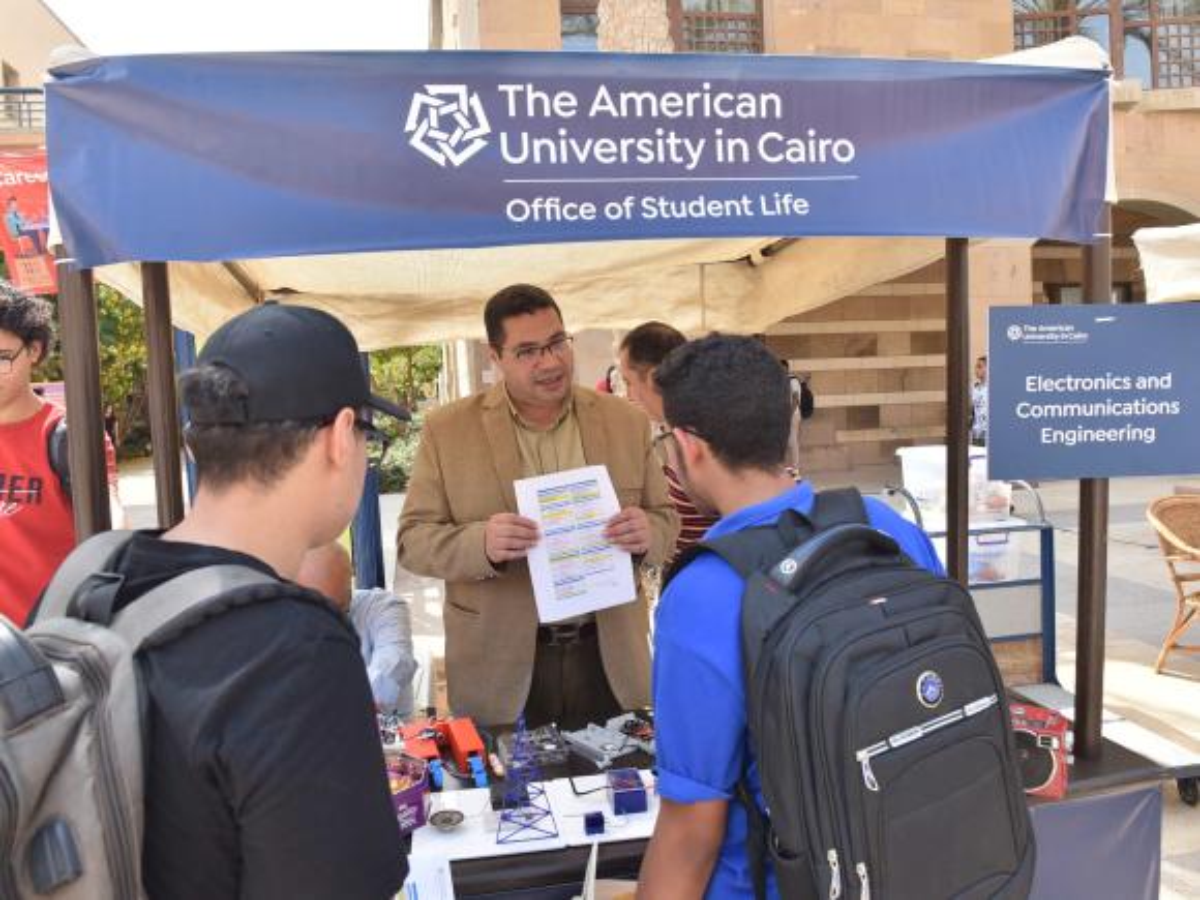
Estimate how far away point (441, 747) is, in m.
2.445
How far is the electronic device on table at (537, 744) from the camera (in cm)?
248.6
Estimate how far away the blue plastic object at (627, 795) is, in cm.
209.0
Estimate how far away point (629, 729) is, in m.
2.576
